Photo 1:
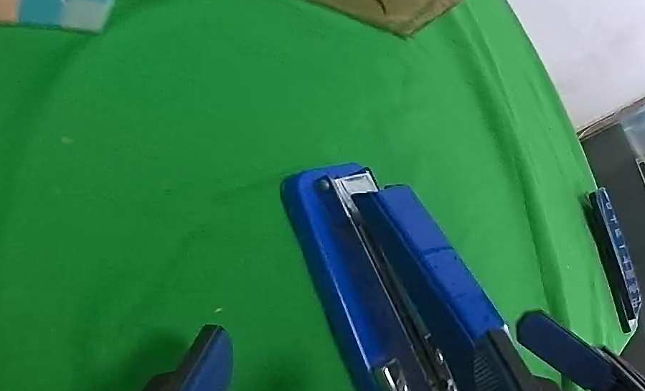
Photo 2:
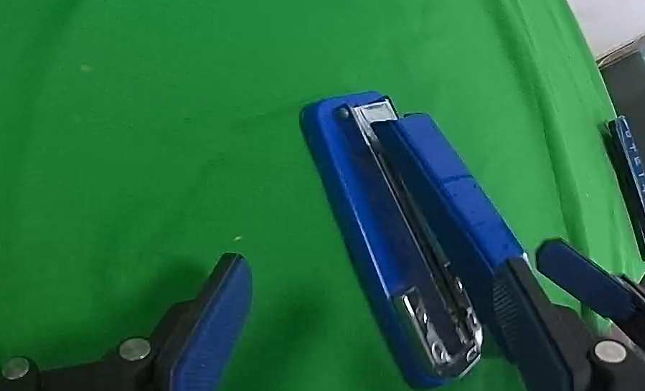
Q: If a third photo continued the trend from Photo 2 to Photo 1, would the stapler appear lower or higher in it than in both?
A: Lower.
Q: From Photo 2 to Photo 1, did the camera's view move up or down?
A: Up.
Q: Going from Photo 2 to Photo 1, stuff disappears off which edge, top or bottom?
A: Bottom.
